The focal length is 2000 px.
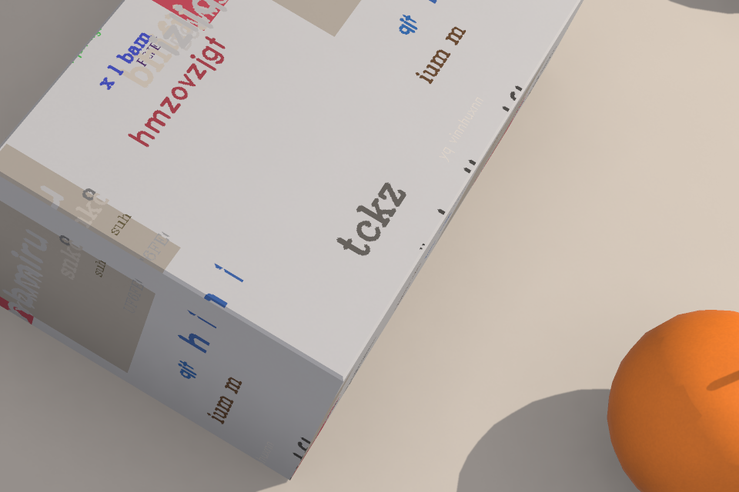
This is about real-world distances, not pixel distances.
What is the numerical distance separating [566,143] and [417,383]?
11.1 cm

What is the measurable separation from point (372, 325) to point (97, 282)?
0.075 metres

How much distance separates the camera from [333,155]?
55.0cm

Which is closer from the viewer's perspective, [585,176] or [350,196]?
[350,196]

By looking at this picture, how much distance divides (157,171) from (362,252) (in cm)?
5.9

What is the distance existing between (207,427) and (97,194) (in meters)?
0.079

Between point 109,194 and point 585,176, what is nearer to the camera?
point 109,194

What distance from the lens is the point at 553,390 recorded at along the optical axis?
60.1 cm

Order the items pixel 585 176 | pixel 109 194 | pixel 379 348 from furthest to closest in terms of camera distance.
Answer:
pixel 585 176 → pixel 379 348 → pixel 109 194

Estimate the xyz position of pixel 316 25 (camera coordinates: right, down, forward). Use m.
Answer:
(-0.015, -0.063, 0.573)

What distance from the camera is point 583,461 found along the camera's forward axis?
1.937ft

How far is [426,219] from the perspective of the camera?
0.547 metres

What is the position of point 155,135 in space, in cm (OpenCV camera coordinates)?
(-5.8, -3.0, 53.7)

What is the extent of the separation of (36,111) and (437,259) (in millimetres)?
144

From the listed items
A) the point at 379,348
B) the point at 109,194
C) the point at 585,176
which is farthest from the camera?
the point at 585,176

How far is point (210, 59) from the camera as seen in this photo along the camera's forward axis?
556 mm

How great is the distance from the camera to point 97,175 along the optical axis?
0.525 meters

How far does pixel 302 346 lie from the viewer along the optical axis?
0.514m

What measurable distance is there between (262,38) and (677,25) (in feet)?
0.628

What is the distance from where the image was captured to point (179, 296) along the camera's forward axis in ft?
1.704

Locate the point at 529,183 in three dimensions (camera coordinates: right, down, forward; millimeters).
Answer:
(51, -20, 641)

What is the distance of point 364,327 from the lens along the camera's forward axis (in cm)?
52.2

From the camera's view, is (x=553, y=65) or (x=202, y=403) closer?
(x=202, y=403)
